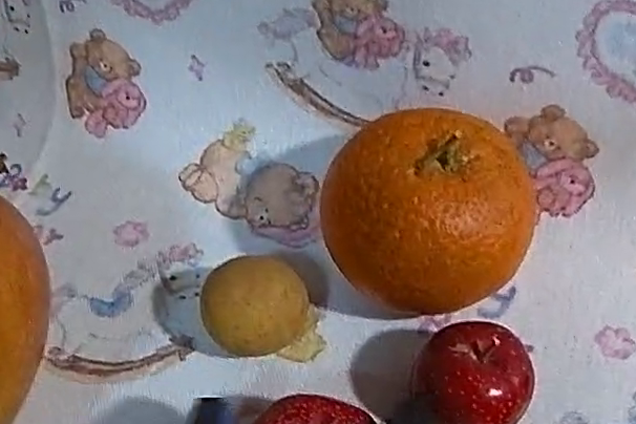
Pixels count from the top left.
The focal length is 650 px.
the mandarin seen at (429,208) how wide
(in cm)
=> 4.9
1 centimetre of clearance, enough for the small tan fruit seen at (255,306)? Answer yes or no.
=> No
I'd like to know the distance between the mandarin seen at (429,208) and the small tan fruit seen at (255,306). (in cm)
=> 4.3
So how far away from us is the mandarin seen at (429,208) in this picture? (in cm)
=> 13.1
